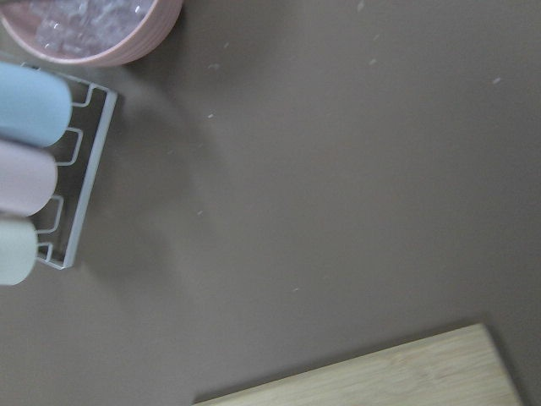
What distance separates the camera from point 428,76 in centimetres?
37.3

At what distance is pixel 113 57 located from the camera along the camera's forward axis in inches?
14.19

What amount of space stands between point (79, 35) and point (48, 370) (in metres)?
0.41

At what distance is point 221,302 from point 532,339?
0.31 meters

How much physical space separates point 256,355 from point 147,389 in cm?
14.6

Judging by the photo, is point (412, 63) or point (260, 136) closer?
point (412, 63)

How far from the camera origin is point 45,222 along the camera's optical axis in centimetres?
46.9

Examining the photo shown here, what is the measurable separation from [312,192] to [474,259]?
16.6cm

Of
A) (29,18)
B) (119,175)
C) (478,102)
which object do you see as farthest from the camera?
(119,175)

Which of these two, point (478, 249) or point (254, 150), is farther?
point (254, 150)

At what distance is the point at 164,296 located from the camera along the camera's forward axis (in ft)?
1.49

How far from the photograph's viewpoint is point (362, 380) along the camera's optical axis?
38.6 centimetres

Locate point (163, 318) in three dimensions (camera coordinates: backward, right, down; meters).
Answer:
(-0.455, -0.124, 0.131)

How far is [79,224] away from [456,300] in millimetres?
427

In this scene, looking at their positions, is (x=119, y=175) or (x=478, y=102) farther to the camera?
(x=119, y=175)

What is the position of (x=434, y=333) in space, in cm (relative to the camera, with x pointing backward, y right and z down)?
(-38.0, 15.8, 12.4)

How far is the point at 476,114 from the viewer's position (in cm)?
36.4

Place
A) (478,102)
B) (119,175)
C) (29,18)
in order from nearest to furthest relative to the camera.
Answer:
(478,102) → (29,18) → (119,175)

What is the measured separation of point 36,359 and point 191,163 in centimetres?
33.2

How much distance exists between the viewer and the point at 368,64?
1.269ft

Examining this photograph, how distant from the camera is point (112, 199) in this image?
1.529 ft

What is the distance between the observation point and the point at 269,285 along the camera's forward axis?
421mm

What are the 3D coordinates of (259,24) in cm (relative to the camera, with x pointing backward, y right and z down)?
(-41.4, -1.2, -19.1)
